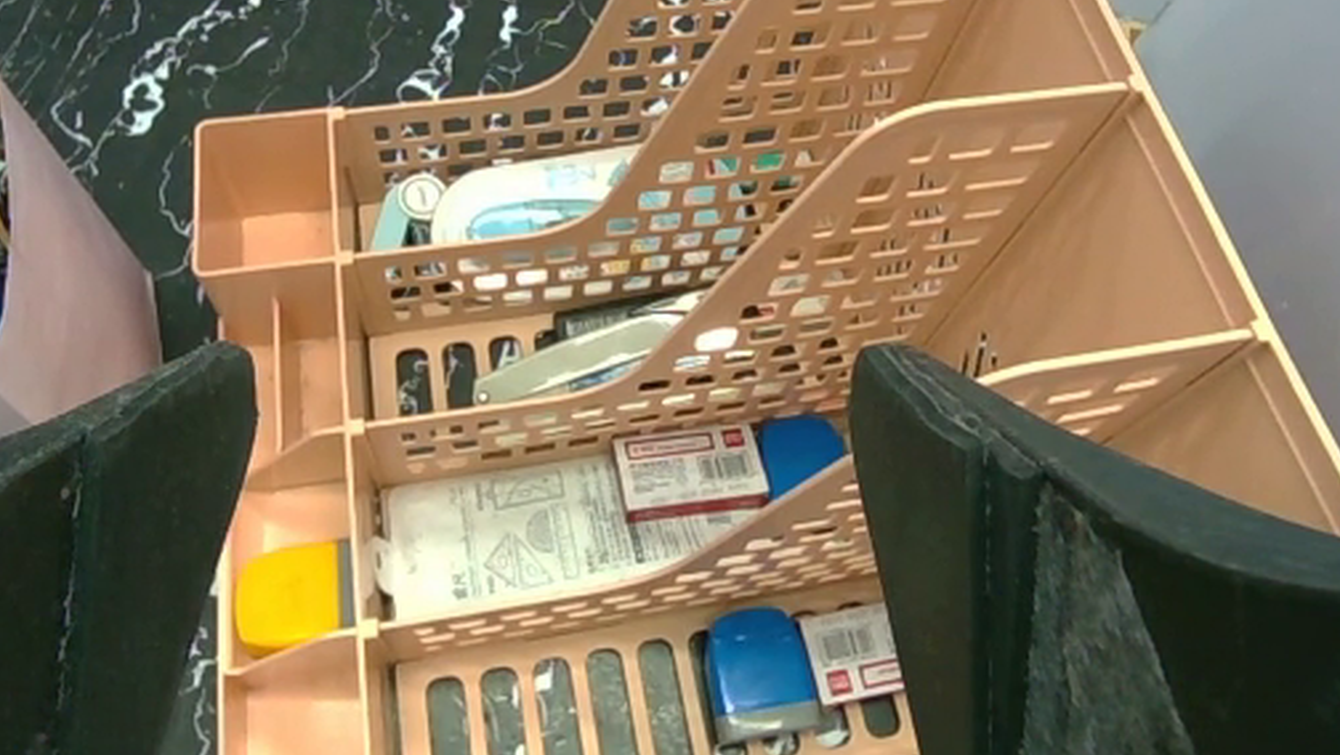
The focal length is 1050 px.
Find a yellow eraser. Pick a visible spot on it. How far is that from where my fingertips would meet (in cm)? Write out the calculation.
Where the fingertips would meet: at (553, 361), depth ≈ 14.9 cm
Yellow eraser: at (293, 586), depth ≈ 42.8 cm
Forward = object depth − fingertip depth = 42.8 − 14.9 = 27.9 cm
Right of the fingertips ≈ -12.2 cm
Down from the fingertips ≈ 12.4 cm
Distance = √(forward² + right² + down²) = √(27.9² + (-12.2)² + 12.4²) = 32.9 cm
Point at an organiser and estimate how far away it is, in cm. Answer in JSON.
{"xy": [907, 142], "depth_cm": 30.9}
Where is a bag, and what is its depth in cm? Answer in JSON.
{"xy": [81, 333], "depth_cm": 38.3}
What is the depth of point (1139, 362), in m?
0.26
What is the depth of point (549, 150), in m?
0.56
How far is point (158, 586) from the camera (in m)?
0.11
